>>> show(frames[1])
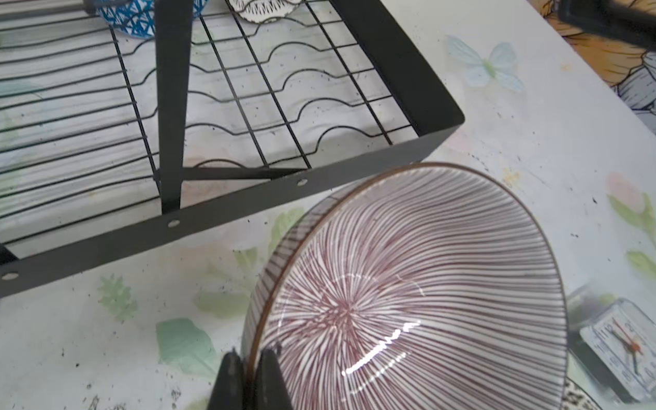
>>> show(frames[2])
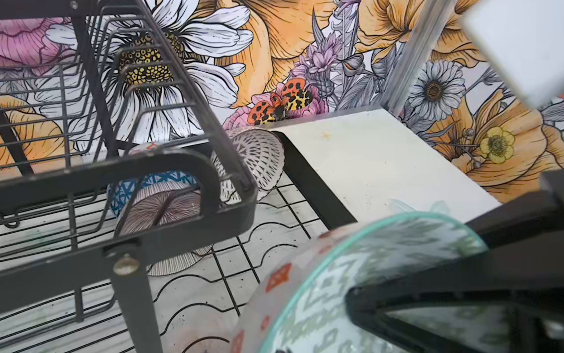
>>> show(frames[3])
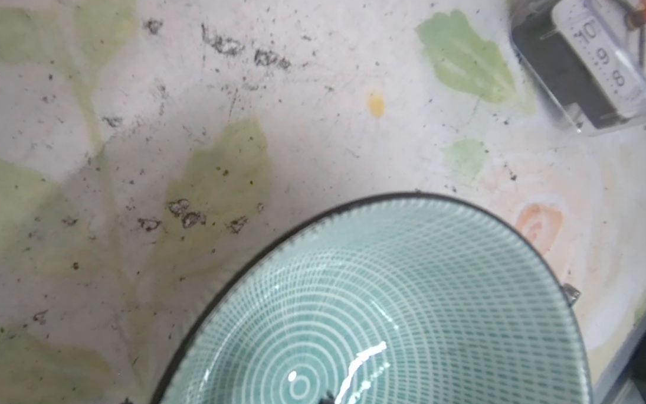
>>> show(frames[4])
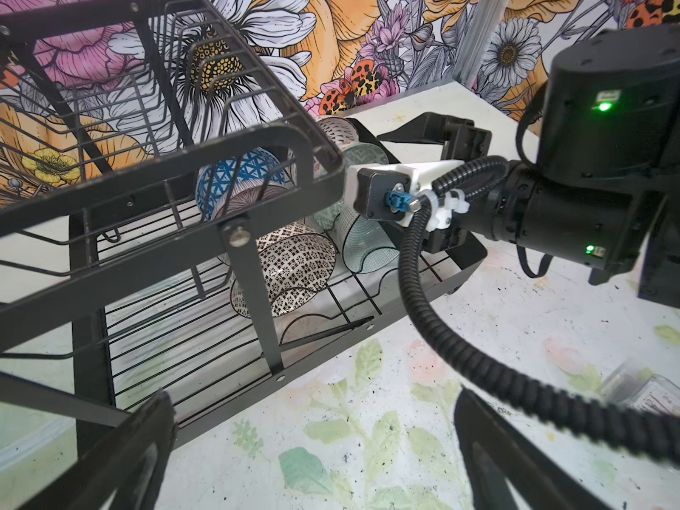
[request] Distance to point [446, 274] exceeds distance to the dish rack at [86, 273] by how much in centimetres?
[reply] 28.6 centimeters
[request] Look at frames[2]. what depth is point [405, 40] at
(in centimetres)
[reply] 71.2 centimeters
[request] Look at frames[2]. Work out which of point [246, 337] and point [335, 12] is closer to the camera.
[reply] point [246, 337]
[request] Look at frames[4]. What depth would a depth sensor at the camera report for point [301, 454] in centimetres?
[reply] 27.6 centimeters
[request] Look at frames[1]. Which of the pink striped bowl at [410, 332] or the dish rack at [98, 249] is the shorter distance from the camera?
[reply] the pink striped bowl
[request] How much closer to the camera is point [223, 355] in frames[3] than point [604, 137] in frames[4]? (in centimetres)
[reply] 4.6 centimeters
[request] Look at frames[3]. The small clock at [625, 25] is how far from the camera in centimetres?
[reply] 18.1 centimeters
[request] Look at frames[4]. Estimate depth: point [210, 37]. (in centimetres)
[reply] 38.7 centimeters
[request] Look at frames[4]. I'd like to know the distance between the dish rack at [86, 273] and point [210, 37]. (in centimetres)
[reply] 43.6 centimeters
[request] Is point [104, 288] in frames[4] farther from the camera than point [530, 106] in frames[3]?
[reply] no
